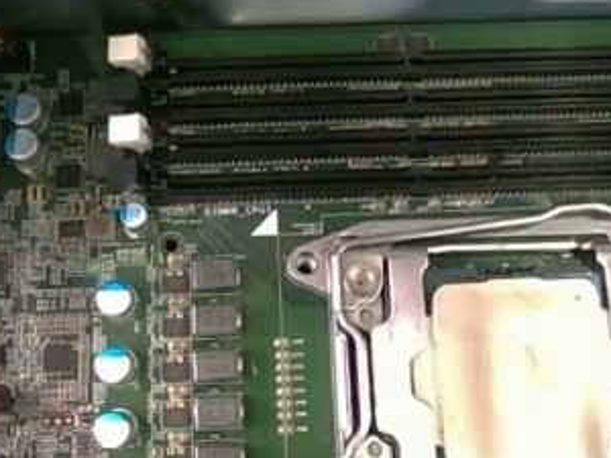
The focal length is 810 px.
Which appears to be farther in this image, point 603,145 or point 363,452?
point 603,145

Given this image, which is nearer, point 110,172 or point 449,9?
point 110,172

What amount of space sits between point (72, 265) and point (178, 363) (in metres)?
0.04

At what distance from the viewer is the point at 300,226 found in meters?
0.20

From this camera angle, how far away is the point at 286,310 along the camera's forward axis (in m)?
0.19

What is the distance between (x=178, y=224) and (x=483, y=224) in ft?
0.24

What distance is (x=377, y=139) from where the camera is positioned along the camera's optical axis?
7.87 inches

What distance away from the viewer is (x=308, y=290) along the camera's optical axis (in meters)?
0.19

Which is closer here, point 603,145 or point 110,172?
point 110,172

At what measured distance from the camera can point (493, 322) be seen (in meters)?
0.18

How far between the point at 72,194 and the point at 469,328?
0.324 ft

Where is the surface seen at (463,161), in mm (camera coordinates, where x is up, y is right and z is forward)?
(17, 38, 200)

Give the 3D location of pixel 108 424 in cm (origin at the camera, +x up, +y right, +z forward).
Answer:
(-4.2, -4.3, 17.5)

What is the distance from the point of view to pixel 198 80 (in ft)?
0.66

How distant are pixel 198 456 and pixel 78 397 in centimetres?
3.1

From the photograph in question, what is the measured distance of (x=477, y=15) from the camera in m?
0.21

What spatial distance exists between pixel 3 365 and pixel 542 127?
0.464ft

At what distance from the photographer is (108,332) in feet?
0.61

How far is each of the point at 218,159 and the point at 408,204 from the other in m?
0.05

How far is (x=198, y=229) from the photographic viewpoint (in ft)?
0.64

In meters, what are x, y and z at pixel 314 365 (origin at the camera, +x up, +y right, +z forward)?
(-0.031, 0.002, 0.188)
